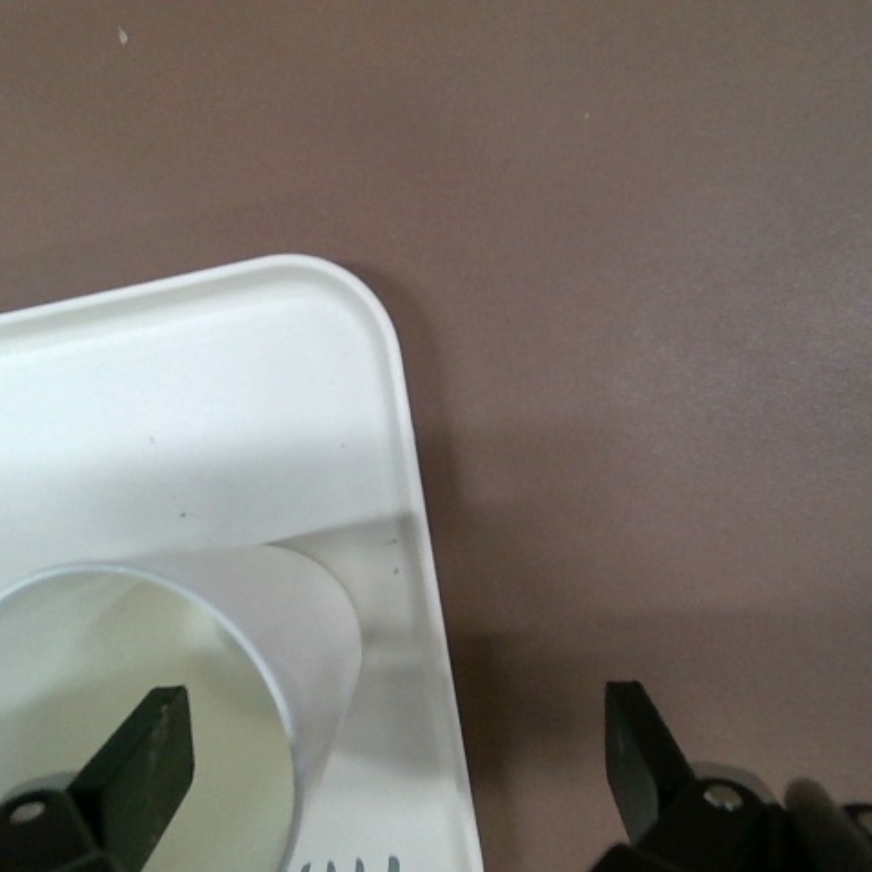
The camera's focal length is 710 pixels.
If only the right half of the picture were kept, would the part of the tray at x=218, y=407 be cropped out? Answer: yes
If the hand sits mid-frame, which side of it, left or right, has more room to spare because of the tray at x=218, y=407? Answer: right
